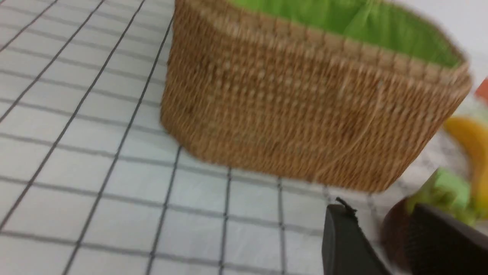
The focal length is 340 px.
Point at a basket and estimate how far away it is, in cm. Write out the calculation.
Position in the image: (305, 107)
Edge pixels: (167, 67), (457, 107)
Size in pixels = sqrt((457 - 167)^2 + (107 - 67)^2) = 293 px
Physical size ≈ 24.4 cm
Distance from the camera = focal length * physical size / size in pixels = 340 * 24.4 / 293 = 28.3 cm
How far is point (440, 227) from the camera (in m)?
0.099
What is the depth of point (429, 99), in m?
0.274
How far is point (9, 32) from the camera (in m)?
0.365
